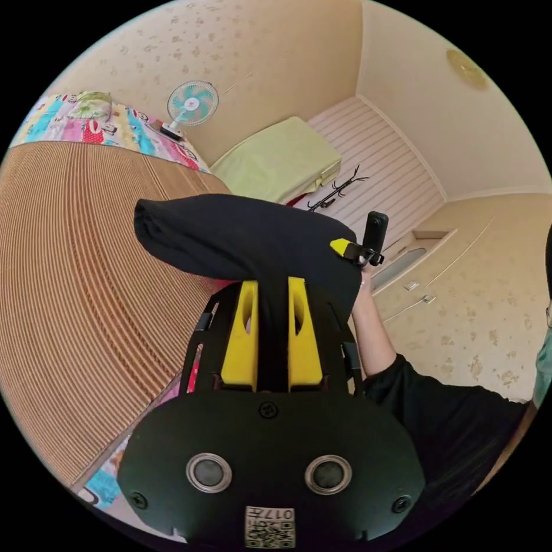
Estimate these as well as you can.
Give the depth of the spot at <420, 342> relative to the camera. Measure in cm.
Along the camera's viewing axis, the spot at <420, 342> is 62.4 centimetres out.

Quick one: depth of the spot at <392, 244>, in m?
In camera coordinates, the spot at <392, 244> has a depth of 2.128 metres.

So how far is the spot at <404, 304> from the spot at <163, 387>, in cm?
The segment joining the spot at <404, 304> and the spot at <163, 387> has a length of 134.8 centimetres.

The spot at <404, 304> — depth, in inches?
The spot at <404, 304> lies at roughly 38.1 inches from the camera.

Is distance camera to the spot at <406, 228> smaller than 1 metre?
No.

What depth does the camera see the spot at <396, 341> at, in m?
The spot at <396, 341> lies at roughly 0.776 metres from the camera.

